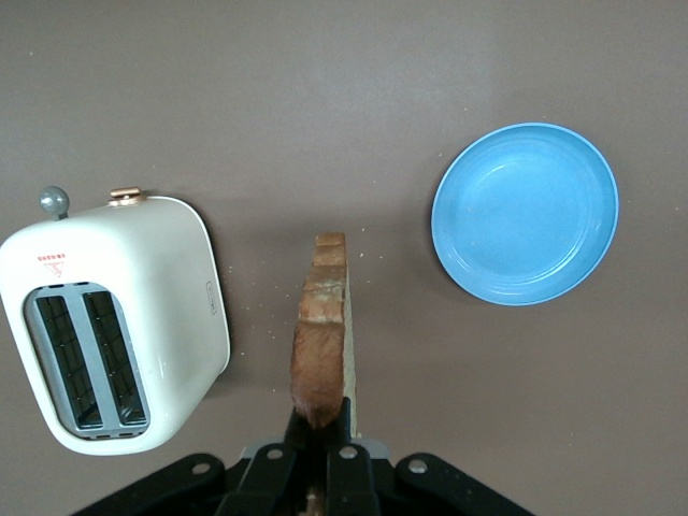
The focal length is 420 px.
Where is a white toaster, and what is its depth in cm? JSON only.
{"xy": [111, 287], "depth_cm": 34.0}
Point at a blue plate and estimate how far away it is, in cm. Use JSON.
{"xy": [527, 204], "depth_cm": 46.0}
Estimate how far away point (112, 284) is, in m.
0.34
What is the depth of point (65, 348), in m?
0.38
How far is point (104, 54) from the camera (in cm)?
44.6
